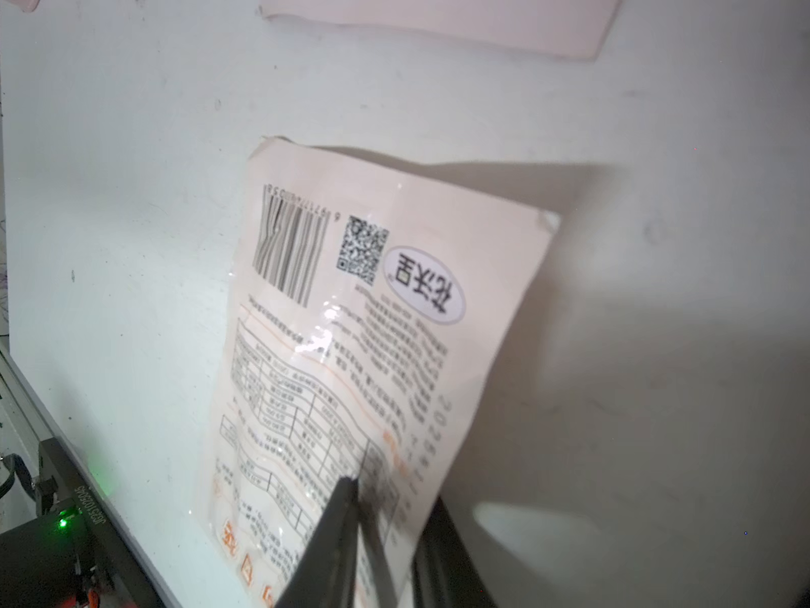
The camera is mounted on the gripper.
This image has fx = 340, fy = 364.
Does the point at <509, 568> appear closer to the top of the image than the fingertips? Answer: No.
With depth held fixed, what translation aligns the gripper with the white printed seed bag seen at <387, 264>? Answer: 1 millimetre to the right, then 58 millimetres up.
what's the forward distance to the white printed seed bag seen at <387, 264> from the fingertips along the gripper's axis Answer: Around 18 millimetres.
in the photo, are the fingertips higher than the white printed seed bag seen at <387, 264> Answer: No.
